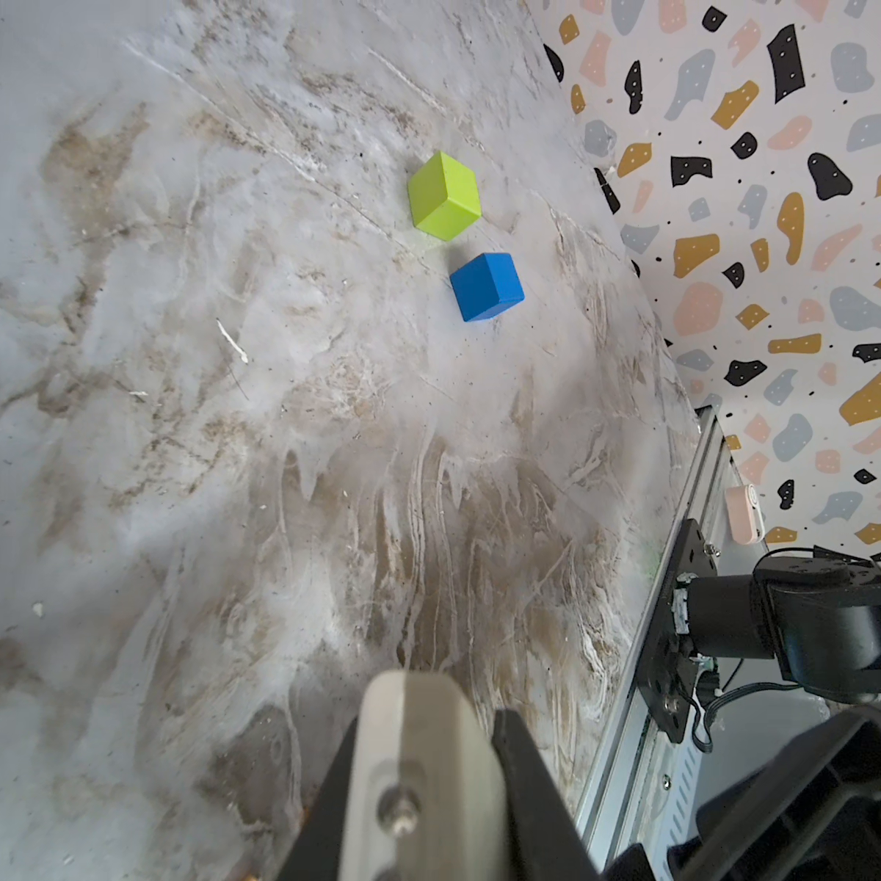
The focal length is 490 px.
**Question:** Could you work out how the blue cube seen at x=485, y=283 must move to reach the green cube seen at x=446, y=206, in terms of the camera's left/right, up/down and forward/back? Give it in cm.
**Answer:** left: 2 cm, up: 4 cm and back: 1 cm

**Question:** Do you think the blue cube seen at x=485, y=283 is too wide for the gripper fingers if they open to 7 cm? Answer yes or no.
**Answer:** no

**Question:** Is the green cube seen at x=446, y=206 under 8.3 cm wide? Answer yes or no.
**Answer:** yes

